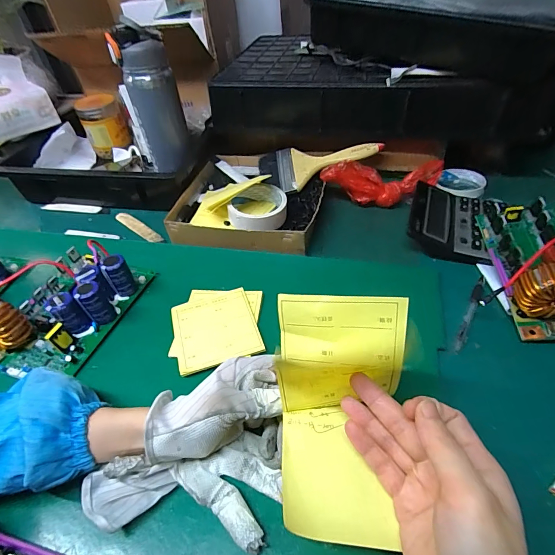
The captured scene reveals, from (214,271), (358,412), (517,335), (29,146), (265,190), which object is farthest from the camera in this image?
(29,146)

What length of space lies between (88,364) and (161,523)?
0.199 metres

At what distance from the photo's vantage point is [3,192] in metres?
0.762

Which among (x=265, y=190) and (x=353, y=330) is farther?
(x=265, y=190)

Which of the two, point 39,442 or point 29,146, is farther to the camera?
point 29,146

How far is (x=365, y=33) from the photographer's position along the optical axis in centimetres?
55.0

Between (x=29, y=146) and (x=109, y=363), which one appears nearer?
(x=109, y=363)

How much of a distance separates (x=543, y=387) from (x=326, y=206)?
0.387 m

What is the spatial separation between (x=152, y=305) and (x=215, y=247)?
0.409ft

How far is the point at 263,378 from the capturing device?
0.948ft

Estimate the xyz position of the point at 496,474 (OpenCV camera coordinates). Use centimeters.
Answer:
(12.1, 11.0, 18.0)

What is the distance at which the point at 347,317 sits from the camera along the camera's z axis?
0.835 ft

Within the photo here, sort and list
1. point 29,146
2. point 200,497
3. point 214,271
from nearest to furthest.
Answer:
point 200,497 < point 214,271 < point 29,146

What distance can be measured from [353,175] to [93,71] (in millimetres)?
611

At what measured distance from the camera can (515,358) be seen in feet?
1.180

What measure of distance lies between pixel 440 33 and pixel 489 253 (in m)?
0.313

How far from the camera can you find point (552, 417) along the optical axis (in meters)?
0.309

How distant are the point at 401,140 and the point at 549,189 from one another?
287 millimetres

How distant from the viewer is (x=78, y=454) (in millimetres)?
278

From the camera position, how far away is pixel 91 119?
0.751 meters

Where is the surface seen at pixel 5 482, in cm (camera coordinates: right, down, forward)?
(-21.9, 16.6, 26.4)

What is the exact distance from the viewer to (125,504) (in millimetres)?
269

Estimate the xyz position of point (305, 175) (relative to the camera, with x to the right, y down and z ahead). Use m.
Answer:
(0.048, -0.168, 0.596)
